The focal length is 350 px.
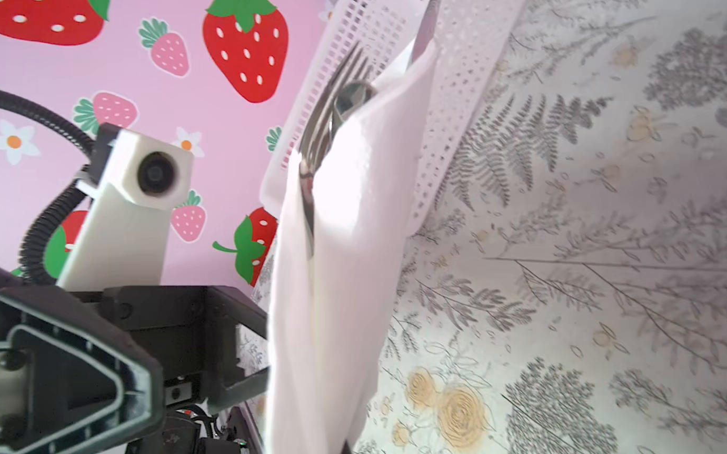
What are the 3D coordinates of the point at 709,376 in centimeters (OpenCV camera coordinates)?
(14.9, 6.2, 17.1)

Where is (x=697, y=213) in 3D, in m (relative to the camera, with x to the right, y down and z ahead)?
(0.164, -0.005, 0.199)

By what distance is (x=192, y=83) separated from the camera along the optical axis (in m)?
0.633

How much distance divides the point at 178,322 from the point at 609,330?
23.3 cm

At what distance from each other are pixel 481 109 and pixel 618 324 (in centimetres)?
21.3

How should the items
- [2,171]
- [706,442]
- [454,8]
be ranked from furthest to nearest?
1. [2,171]
2. [454,8]
3. [706,442]

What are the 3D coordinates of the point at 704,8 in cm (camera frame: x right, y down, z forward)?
(19.4, -11.7, 23.7)

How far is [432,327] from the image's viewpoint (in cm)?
29.6

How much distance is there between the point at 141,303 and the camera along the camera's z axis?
0.535 feet

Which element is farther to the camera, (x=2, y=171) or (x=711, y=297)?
(x=2, y=171)

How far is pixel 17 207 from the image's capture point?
507 millimetres

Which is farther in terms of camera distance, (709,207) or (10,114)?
(10,114)

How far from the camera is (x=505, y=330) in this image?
249 millimetres

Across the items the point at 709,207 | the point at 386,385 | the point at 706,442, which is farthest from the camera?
the point at 386,385

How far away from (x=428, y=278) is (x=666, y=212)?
160mm

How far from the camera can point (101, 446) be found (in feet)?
0.317

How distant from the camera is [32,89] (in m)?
0.509

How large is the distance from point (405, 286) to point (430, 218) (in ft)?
0.213

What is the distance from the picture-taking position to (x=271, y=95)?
0.713 meters

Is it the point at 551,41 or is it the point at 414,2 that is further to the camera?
the point at 414,2

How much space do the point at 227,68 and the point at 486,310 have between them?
629 mm

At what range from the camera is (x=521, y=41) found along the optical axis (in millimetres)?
344
